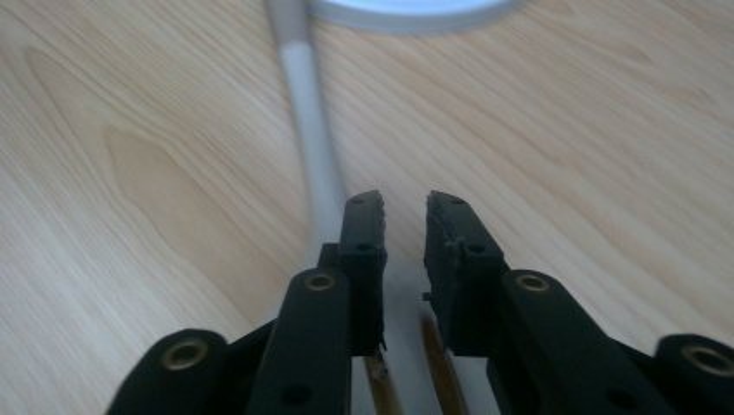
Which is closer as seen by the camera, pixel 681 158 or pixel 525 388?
pixel 525 388

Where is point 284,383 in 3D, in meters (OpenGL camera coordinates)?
(-0.011, -0.023, -0.049)

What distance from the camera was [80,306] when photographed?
5.06 inches

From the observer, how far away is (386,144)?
16.8 cm

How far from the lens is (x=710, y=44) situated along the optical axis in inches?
8.57

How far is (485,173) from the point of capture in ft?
0.548

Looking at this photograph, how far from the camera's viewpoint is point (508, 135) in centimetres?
17.6

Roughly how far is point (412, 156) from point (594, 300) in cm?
9.4

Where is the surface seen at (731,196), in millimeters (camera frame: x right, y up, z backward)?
(171, 5, -176)

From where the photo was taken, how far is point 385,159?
0.164 m

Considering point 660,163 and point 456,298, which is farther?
point 660,163

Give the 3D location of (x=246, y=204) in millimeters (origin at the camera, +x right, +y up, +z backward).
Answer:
(-48, 1, -150)

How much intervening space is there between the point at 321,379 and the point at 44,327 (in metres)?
0.128

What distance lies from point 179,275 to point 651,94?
0.242 meters

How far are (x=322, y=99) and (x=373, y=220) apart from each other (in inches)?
3.88

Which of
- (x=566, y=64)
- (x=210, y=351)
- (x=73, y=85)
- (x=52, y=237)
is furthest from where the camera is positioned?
(x=566, y=64)

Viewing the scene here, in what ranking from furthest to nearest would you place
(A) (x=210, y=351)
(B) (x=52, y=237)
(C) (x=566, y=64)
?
(C) (x=566, y=64)
(B) (x=52, y=237)
(A) (x=210, y=351)

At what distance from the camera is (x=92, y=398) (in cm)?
11.9

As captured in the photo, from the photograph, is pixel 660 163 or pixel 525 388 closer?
pixel 525 388

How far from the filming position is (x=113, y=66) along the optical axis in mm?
169

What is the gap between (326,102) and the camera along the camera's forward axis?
17.4 cm

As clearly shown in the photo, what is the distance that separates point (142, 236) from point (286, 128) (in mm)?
71

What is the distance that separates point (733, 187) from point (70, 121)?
30.0 centimetres
